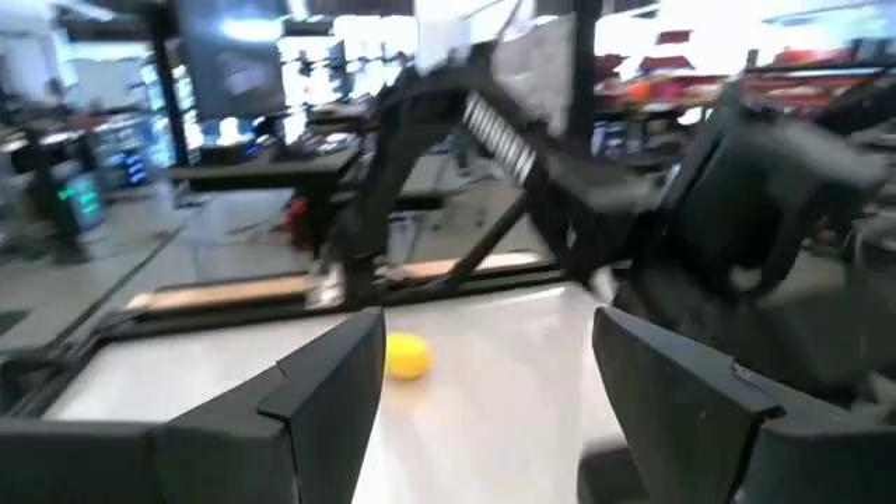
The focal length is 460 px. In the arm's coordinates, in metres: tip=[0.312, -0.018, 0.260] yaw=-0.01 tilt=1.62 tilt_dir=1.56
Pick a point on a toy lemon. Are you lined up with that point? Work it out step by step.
Toy lemon: at (409, 359)
Where the gripper would land, going straight down: below the image
Offset right in the image ≈ -0.073 m
Offset up in the image ≈ 0.366 m
Image right, in the arm's axes = (cos(yaw), sin(yaw)) = (cos(-0.01), sin(-0.01)) = (1.000, -0.010)
Image up, in the arm's axes = (-sin(yaw), cos(yaw)) = (0.010, 1.000)
Move = offset right · image right + offset up · image up = -0.073 · (1.000, -0.010) + 0.366 · (0.010, 1.000) = (-0.069, 0.367) m
Goal = tip + move = (0.312, -0.018) + (-0.069, 0.367) = (0.243, 0.349) m
Distance to move = √((-0.069)² + 0.367²) = 0.373 m
Lined up (within 0.02 m)? 0.373 ≥ 0.02, so no
